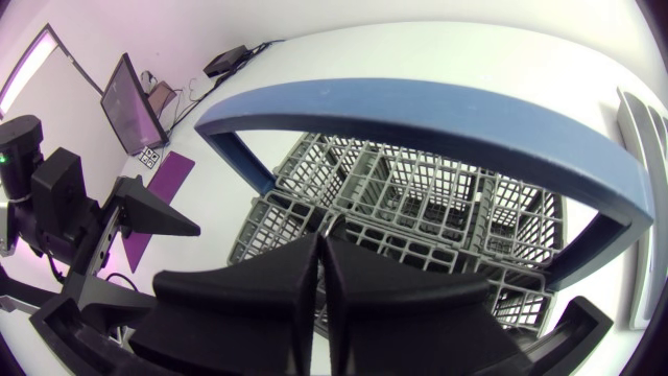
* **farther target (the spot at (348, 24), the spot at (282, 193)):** The spot at (348, 24).
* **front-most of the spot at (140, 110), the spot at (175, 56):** The spot at (140, 110).
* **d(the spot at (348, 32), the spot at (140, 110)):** 76.4 cm.
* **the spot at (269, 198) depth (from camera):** 20.3 cm.
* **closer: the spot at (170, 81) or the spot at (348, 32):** The spot at (348, 32).
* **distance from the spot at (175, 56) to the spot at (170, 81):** 49.2 cm.
